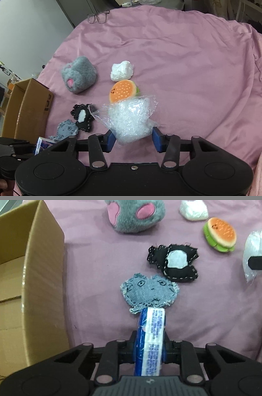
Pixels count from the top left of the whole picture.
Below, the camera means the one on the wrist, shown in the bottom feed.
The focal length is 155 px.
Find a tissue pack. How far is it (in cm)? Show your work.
Location: (151, 341)
Opposite edges: (136, 341), (164, 341)
Size in the image = 164 - 136 = 28 px
Physical size ≈ 2.0 cm
Distance = focal length * physical size / size in the image = 155 * 2.0 / 28 = 11.1 cm
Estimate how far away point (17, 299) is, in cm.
15.9
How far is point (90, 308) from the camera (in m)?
0.177
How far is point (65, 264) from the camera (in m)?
0.189
